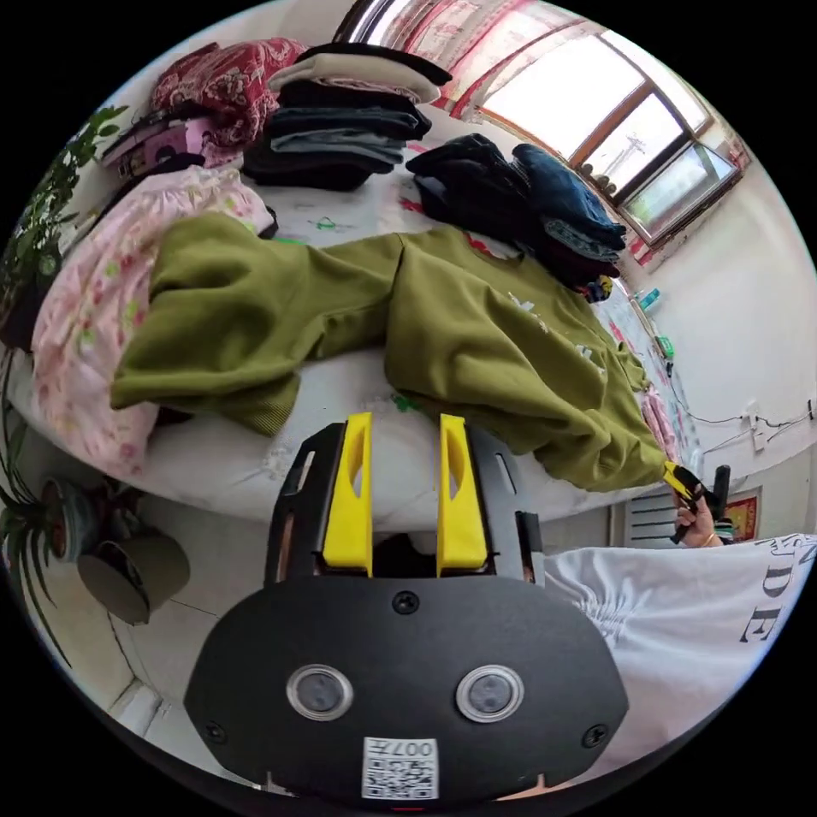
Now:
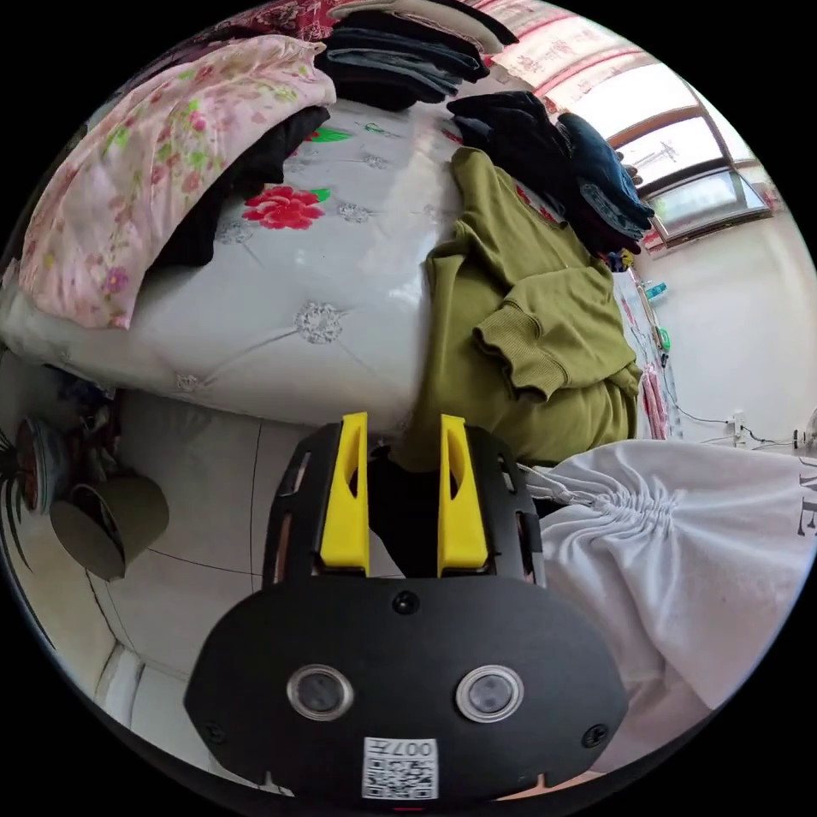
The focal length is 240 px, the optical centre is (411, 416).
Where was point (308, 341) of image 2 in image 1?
[270, 480]
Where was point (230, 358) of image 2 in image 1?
[220, 492]
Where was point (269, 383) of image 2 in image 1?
[250, 509]
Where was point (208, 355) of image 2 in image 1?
[205, 490]
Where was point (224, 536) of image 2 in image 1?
[245, 593]
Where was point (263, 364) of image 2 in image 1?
[243, 497]
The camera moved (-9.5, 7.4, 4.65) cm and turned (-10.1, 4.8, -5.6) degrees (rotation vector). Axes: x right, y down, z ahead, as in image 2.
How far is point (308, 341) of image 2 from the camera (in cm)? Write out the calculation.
In image 1: (270, 480)
Lens distortion: too large to triangulate
Depth by eye ≈ 18.1 cm
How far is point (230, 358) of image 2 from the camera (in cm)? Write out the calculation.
In image 1: (220, 492)
Lens distortion: too large to triangulate
Depth by eye ≈ 15.9 cm
